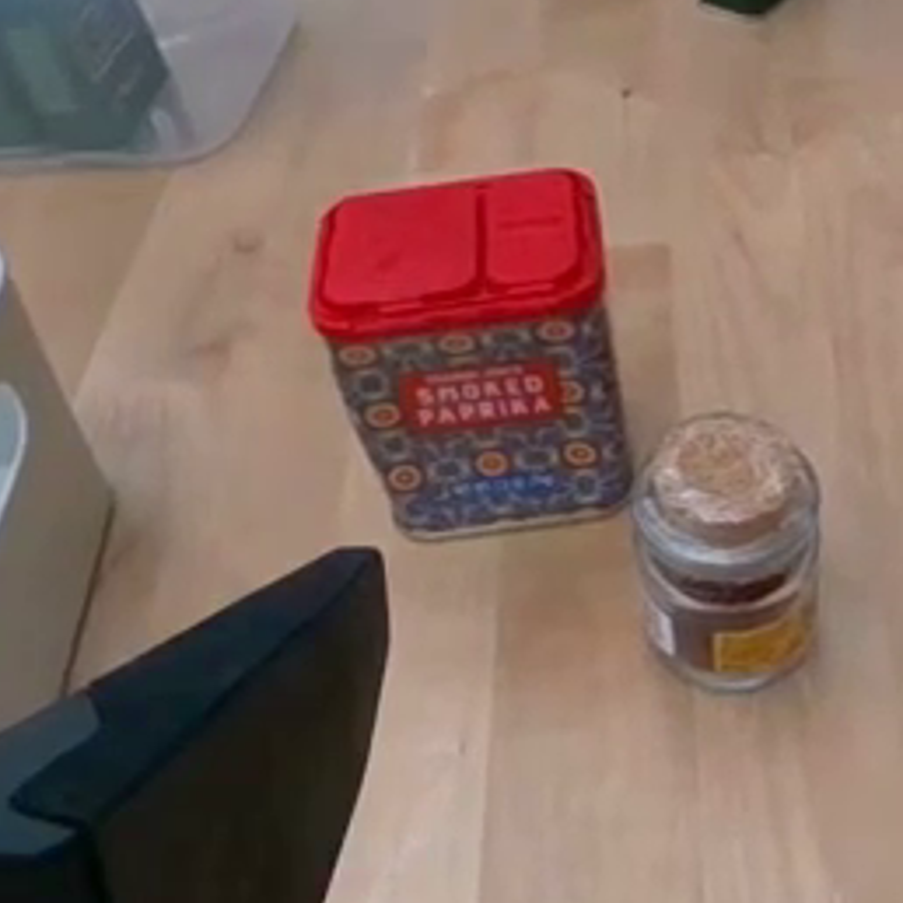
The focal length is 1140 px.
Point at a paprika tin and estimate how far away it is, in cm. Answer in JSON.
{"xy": [467, 348], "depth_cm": 25.4}
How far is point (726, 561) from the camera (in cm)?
22.8
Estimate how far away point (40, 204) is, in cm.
42.8
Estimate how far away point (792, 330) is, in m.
0.339
